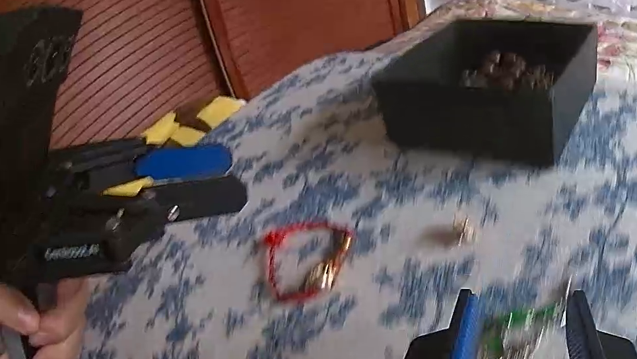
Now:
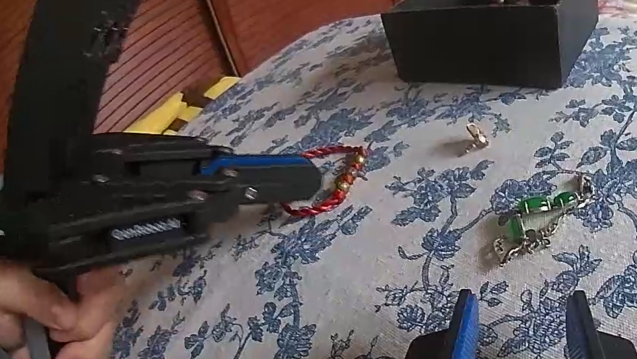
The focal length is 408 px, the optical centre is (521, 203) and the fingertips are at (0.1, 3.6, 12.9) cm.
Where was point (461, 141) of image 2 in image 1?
[448, 231]
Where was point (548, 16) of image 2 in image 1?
[542, 101]
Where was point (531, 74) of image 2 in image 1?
[523, 154]
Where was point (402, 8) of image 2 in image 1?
[391, 72]
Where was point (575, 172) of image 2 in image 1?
[560, 278]
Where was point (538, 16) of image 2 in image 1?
[531, 100]
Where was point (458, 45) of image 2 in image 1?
[448, 119]
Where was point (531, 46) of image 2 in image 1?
[522, 130]
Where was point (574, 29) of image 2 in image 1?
[569, 105]
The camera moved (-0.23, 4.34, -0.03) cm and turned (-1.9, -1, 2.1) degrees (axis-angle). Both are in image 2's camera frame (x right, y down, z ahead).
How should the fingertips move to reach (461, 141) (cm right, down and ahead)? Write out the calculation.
In image 1: (448, 231)
Lens distortion: small
With the camera's turn undone = (448, 231) rotated by (1.9, 1, -2.1) degrees = (456, 220)
Parallax in y = 220 - 141 = 79 px
Pixels from centre = 220 - 203 = 17 px
Depth = (focal length × move down - pixels from centre × move ahead) / parallax = (408 × 4.34 - 17 × (-0.03)) / 79 = (1770.72 - (-0.51)) / 79 = 1771.23 / 79 = 22.4 cm
Right of the camera = (x - centre x) × depth / focal length = (461 - 521) × 22.4 / 408 = -3.3 cm
Down from the camera = (y - centre y) × depth / focal length = (141 - 203) × 22.4 / 408 = -3.4 cm
Offset = (right, down, depth) - fingertips = (-3.3, -3.4, 22.4) - (0.1, 3.6, 12.9) = (-3.4, -7.0, 9.5) cm
Between the fingers? no
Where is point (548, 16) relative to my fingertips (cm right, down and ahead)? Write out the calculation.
In image 1: (542, 101)
Lens distortion: too large to triangulate
Depth ≈ 21.7 cm
Right of the camera ≈ 1.5 cm
Down from the camera ≈ -10.8 cm
Offset = (right, down, depth) - fingertips = (1.5, -10.8, 21.7) - (0.1, 3.6, 12.9) = (1.4, -14.4, 8.8) cm
Between the fingers? no
